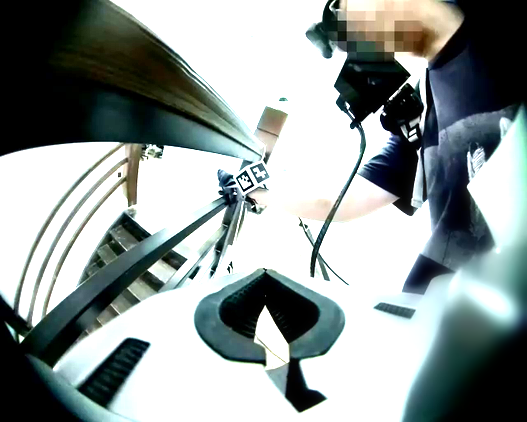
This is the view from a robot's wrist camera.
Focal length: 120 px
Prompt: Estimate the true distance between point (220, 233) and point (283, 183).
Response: 2.2 m

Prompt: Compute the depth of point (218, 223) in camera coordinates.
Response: 1.7 m

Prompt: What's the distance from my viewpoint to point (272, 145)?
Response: 0.7 m

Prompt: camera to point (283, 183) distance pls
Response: 2.6 m

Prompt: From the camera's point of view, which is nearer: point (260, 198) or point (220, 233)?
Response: point (260, 198)

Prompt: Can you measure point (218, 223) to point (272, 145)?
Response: 1.3 m

